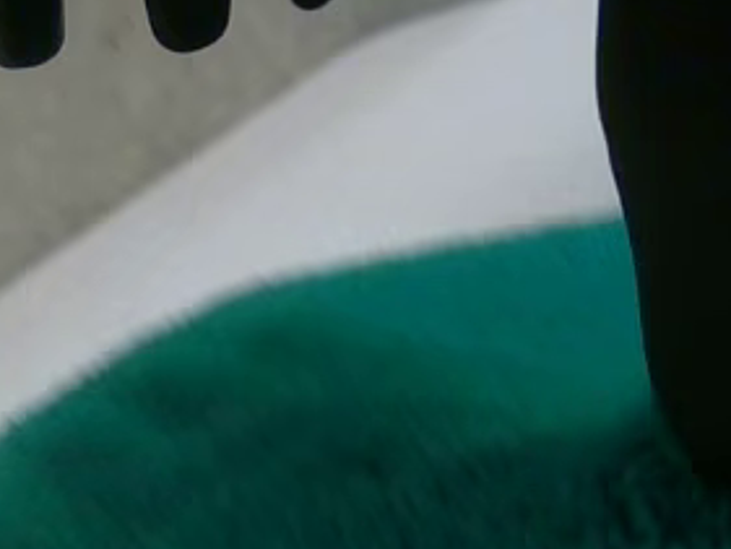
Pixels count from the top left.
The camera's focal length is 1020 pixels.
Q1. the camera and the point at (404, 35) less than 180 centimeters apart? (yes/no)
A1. Yes

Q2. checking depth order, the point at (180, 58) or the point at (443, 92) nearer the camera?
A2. The point at (443, 92), it seems.

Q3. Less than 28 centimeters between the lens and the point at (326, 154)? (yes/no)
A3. No

